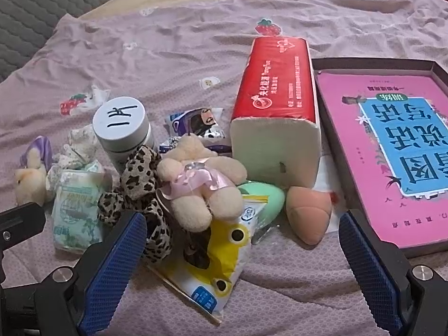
Query: Which is at less depth: the pink book seen at <421, 161> or the red tissue pack seen at <276, 113>?
Result: red tissue pack
Query: Depth-wise, which is further back, the yellow packet seen at <217, 256> or the peach sponge seen at <309, 213>?
Result: peach sponge
Query: Wider than 9 cm? I mean the peach sponge seen at <309, 213>.
Result: no
